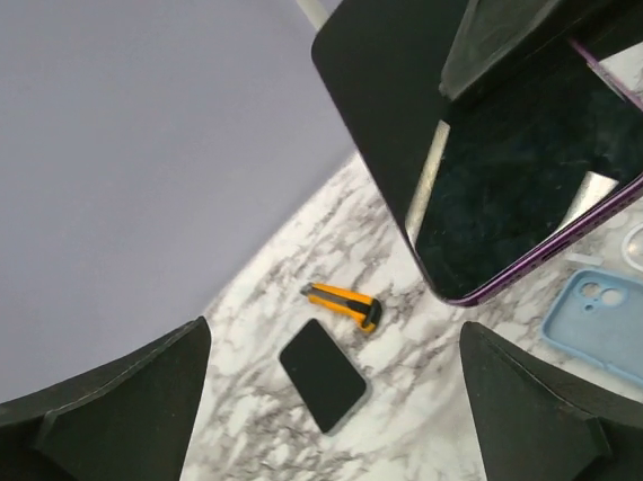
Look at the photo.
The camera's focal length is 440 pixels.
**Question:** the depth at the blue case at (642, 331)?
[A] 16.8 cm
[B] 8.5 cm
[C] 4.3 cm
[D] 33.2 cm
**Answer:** [D]

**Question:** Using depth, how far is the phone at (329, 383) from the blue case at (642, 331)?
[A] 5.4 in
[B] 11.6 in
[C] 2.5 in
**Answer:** [B]

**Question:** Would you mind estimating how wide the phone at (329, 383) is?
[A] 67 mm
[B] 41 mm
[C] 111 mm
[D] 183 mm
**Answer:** [A]

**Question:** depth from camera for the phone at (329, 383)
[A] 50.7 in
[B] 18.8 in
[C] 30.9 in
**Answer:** [B]

